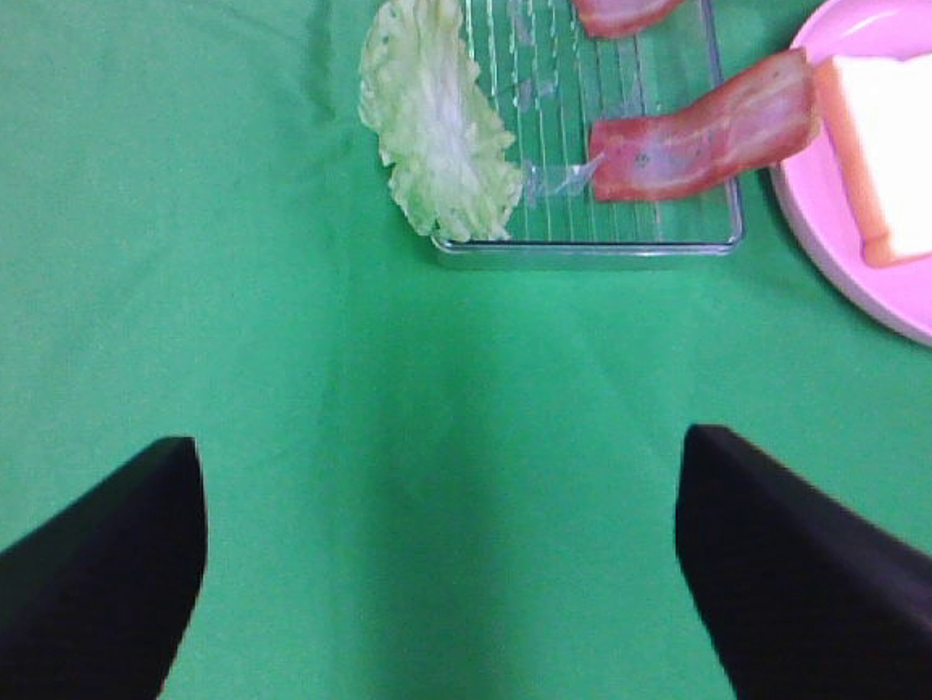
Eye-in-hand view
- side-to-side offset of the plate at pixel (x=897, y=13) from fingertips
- 25.0 cm right.
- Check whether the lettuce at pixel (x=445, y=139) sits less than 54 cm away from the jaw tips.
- Yes.
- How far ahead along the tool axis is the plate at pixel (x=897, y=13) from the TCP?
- 34.3 cm.
